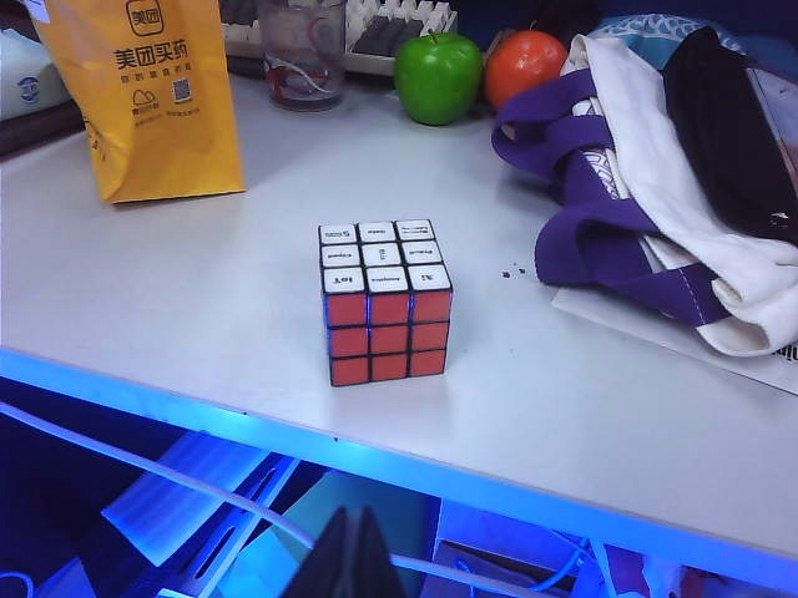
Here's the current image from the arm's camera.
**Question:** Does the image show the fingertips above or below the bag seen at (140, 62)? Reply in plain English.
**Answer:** The fingertips appear below the bag seen at (140, 62) in the image.

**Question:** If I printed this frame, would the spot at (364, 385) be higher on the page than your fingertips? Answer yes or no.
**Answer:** Yes.

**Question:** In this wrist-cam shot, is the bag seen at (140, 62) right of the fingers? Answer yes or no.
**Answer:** no

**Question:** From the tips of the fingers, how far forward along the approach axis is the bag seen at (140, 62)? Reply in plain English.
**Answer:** Measured along the approach axis, the fingertips are short of the bag seen at (140, 62) by 0.29 m.

